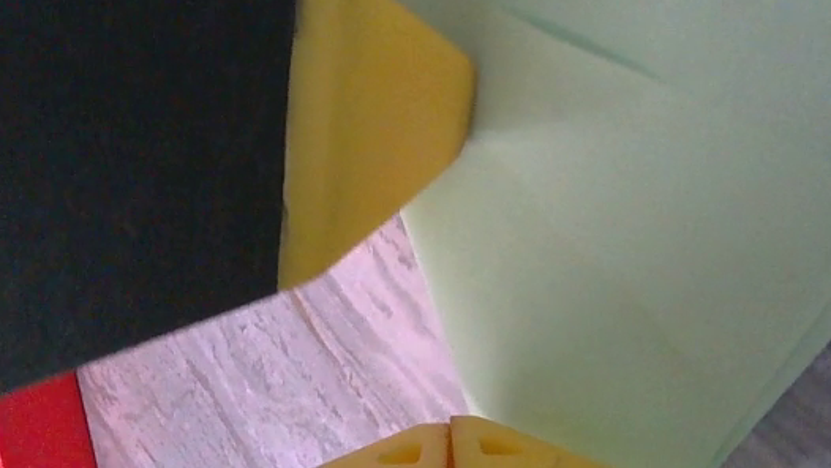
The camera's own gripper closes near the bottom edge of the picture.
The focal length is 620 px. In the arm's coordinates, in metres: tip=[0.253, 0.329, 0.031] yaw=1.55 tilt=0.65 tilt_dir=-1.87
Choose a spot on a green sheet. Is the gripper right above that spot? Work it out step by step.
Green sheet: at (703, 26)
Going straight down, the gripper lands at: (506, 400)
Gap right in the image ≈ 0.027 m
Gap up in the image ≈ 0.061 m
Image right, in the arm's axes = (cos(yaw), sin(yaw)) = (cos(1.55), sin(1.55)) = (0.021, 1.000)
Image up, in the arm's axes = (-sin(yaw), cos(yaw)) = (-1.000, 0.021)
Move = gap right · image right + gap up · image up = 0.027 · (0.021, 1.000) + 0.061 · (-1.000, 0.021) = (-0.060, 0.028) m
Goal = tip + move = (0.253, 0.329) + (-0.060, 0.028) = (0.193, 0.357) m
Length of the move = √((-0.060)² + 0.028²) = 0.066 m
Lined up (within 0.02 m)? 0.066 ≥ 0.02, so no
